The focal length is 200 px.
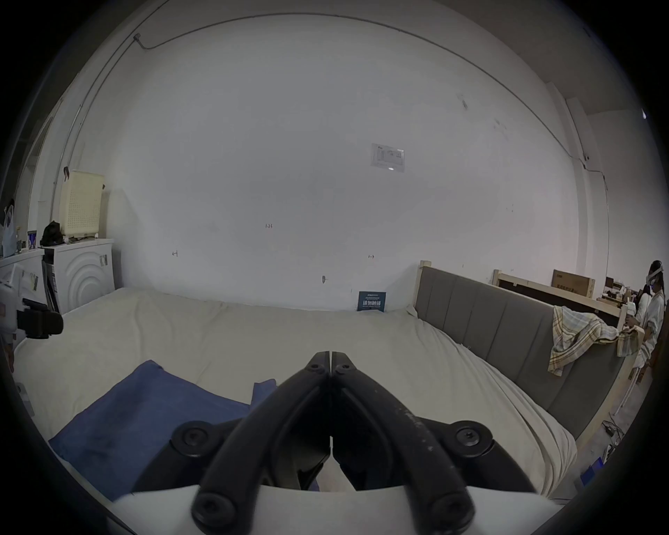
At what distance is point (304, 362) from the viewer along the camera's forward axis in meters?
0.595

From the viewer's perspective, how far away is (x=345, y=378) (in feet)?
0.259

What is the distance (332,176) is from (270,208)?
399 mm

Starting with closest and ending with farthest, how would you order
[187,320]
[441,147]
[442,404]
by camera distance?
[442,404]
[187,320]
[441,147]

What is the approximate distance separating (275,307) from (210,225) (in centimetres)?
62.2

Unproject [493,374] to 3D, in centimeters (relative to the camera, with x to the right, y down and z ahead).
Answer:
(52.8, 35.3, 45.3)

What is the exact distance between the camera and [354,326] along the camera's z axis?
91.2cm

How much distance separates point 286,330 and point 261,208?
68.0 cm

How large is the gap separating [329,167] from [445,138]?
3.043 feet

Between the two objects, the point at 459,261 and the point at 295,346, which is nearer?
the point at 295,346

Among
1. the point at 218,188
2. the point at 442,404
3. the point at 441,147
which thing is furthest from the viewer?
the point at 441,147

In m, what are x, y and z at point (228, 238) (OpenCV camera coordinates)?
(-0.615, -0.173, 1.036)

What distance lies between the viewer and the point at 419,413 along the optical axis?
0.384m

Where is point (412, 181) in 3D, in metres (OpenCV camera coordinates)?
(0.500, -0.557, 1.128)

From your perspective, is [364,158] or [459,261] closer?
[364,158]

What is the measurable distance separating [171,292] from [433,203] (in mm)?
1848

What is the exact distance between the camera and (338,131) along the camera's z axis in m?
1.019

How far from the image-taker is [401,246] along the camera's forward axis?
118.1 cm

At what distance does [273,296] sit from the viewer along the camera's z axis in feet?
3.671

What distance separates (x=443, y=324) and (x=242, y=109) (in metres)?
1.696

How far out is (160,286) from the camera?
1.003m

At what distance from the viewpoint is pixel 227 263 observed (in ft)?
3.458
